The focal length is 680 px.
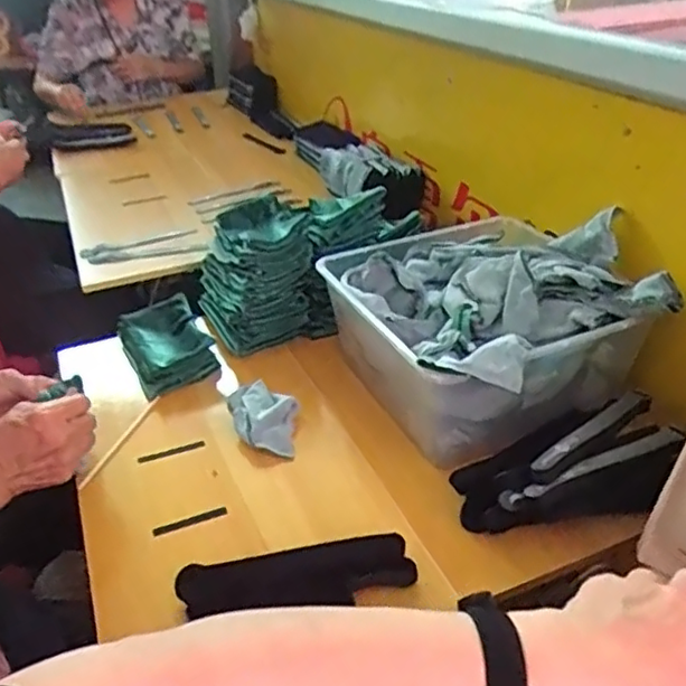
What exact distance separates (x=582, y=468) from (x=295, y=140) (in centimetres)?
115.5

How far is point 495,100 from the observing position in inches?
52.62

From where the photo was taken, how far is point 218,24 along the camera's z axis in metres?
2.599

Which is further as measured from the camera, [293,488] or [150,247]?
[150,247]

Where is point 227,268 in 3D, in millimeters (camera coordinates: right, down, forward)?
(-160, -104, 941)

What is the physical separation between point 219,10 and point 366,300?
86.34 inches

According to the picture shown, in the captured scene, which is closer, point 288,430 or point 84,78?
point 288,430

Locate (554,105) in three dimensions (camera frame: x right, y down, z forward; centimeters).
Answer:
(40.6, -45.6, 131.0)

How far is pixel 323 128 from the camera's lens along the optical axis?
160.8 centimetres

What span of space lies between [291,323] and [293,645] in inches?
26.00

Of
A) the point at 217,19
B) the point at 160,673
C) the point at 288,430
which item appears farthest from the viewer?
the point at 217,19

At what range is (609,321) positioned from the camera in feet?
2.340

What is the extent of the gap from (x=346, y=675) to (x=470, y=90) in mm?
1260

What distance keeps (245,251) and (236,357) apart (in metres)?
0.152

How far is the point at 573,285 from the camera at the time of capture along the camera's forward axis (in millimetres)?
750

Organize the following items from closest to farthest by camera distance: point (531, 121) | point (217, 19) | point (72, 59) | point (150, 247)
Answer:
point (150, 247) < point (531, 121) < point (72, 59) < point (217, 19)

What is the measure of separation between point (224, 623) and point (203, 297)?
725mm

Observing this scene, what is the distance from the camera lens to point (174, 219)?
4.351 ft

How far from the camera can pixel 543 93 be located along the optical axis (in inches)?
50.85

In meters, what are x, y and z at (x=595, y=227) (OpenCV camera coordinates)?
(0.291, -0.133, 0.787)

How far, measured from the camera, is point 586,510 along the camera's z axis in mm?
645

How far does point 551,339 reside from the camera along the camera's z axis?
0.712 m

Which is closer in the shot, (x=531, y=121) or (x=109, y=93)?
(x=531, y=121)
